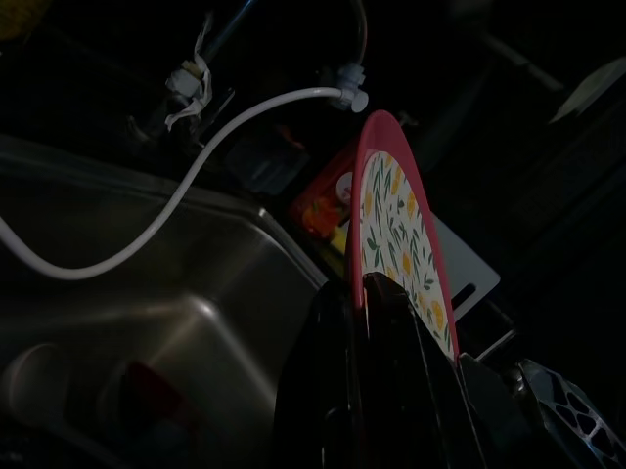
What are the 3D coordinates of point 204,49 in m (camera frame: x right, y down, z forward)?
(-0.121, -0.201, 0.428)

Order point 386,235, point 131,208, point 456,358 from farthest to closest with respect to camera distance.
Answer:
point 131,208 > point 456,358 > point 386,235

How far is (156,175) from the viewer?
44.5cm

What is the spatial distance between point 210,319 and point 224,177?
228 mm

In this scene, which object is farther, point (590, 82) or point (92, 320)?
point (590, 82)

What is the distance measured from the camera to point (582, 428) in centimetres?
18.2

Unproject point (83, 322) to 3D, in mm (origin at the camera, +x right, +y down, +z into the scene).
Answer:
(-273, 105, 462)

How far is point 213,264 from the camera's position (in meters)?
0.62

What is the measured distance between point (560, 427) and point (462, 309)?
645 millimetres

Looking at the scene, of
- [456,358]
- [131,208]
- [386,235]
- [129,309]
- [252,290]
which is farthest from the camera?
[252,290]

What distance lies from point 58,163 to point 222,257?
1.012 feet

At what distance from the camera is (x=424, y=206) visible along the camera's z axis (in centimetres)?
24.4

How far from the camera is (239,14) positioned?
413 mm

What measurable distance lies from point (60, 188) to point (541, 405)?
39.3 cm

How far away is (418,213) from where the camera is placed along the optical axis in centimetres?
23.1

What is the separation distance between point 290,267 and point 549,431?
1.551ft

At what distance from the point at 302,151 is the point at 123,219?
32.6 cm

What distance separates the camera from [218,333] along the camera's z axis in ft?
2.06

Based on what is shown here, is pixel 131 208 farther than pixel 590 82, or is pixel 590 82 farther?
pixel 590 82

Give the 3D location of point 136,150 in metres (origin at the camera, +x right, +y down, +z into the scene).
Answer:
(-0.196, -0.090, 0.429)

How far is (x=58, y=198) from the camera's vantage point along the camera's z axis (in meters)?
0.35

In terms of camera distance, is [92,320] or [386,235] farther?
[92,320]

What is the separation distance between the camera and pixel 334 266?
674 millimetres
